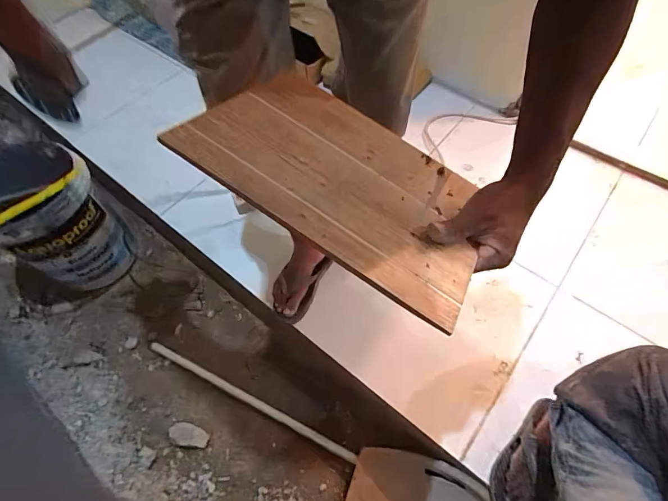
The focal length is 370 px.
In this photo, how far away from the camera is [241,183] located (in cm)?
33.9

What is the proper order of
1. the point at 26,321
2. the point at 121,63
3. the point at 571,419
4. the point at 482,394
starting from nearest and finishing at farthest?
the point at 571,419
the point at 482,394
the point at 26,321
the point at 121,63

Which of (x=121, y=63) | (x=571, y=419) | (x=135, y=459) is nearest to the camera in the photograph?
(x=571, y=419)

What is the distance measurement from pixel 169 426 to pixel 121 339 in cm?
30.8

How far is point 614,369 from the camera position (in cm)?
58.7

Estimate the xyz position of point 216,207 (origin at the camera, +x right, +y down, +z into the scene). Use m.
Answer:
(-0.346, -0.126, 1.085)

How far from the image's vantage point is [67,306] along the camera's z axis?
1151 millimetres

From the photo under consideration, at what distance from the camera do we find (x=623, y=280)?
1.09 m

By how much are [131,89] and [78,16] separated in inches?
17.48

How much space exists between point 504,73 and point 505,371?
0.80 meters

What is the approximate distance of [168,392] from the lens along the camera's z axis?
1013mm

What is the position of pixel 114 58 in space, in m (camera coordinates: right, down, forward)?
(-0.940, -0.823, 1.575)

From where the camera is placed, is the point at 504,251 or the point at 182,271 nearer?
the point at 504,251

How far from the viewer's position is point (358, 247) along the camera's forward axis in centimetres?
33.6

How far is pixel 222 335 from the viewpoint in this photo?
1.10 meters

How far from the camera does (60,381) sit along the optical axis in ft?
3.28

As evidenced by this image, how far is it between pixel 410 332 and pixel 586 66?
73.2 centimetres

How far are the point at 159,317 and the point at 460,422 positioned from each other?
89.9 cm

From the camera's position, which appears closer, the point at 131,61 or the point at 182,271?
the point at 182,271

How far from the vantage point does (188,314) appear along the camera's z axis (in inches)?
44.76

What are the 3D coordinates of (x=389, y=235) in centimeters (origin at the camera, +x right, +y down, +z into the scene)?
(5.5, -1.5, 36.1)

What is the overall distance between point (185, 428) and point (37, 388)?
1.355 ft

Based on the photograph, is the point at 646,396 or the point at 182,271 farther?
the point at 182,271
